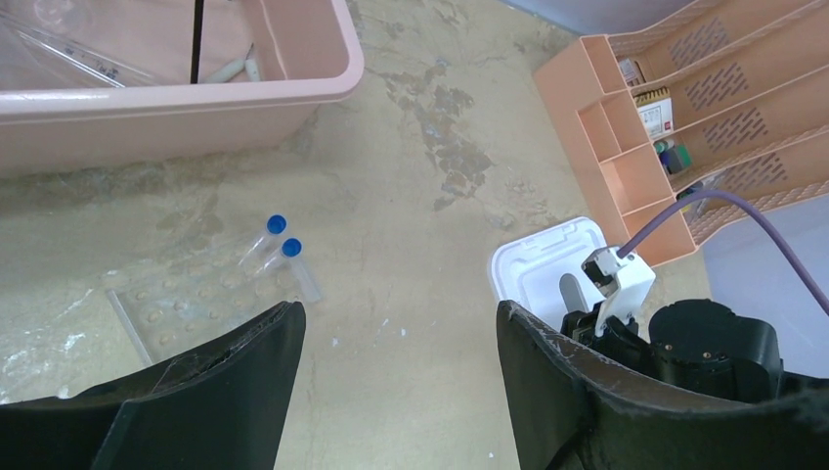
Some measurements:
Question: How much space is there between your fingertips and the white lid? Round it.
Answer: Close to 40 cm.

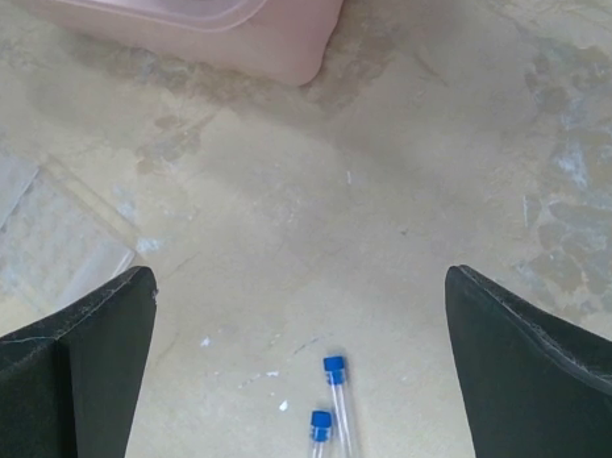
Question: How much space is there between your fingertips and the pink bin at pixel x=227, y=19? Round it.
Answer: Close to 17 cm.

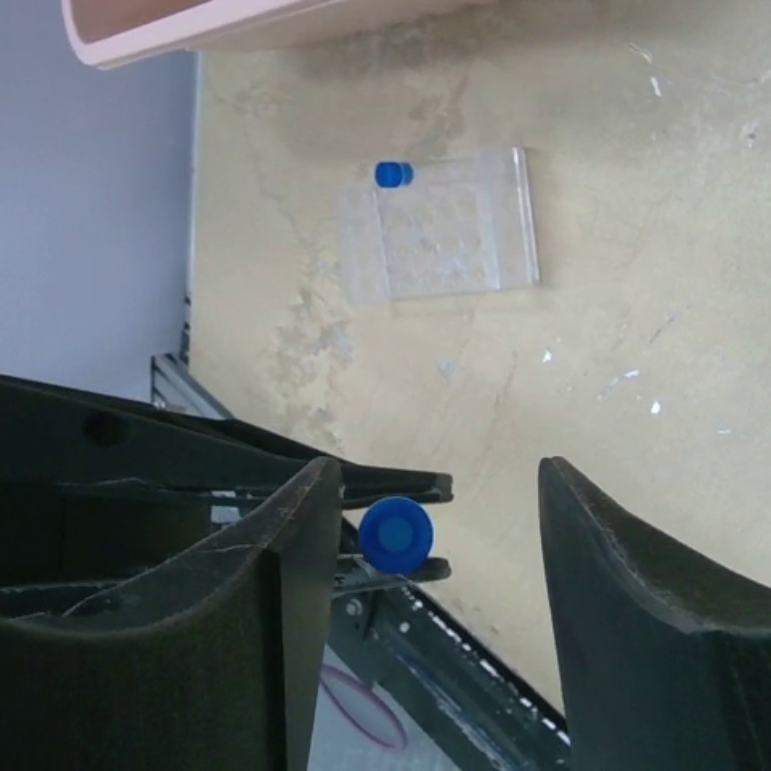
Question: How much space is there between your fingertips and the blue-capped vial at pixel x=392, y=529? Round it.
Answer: Close to 2 cm.

